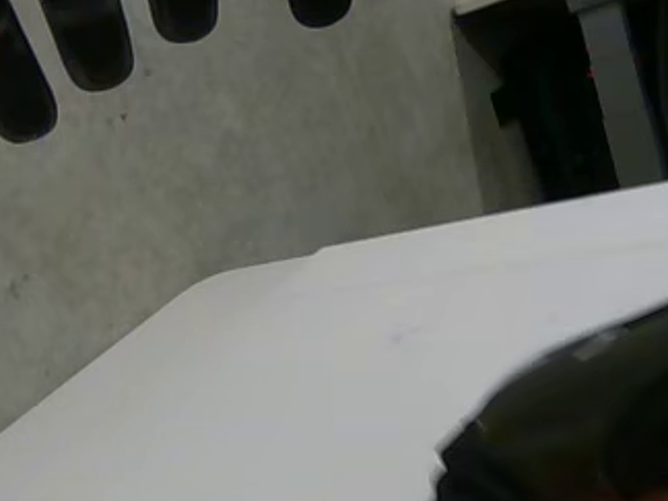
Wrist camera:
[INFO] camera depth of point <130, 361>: 78cm
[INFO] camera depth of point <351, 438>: 48cm
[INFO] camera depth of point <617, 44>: 164cm
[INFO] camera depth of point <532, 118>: 192cm
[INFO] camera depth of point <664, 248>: 56cm
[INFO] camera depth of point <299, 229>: 118cm
